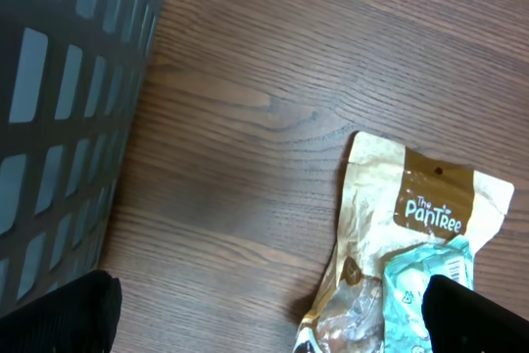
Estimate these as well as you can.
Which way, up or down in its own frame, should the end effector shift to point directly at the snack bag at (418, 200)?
Down
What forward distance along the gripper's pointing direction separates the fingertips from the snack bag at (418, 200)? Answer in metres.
0.146 m
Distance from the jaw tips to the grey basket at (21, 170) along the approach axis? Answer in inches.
1.1 in
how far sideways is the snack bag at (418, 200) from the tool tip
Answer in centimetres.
Right 12.0 cm
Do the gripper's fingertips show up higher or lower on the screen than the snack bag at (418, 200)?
Lower
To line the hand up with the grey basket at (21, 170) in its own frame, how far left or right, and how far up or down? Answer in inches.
Left 3.3 in; up 1.0 in
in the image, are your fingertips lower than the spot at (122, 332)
No
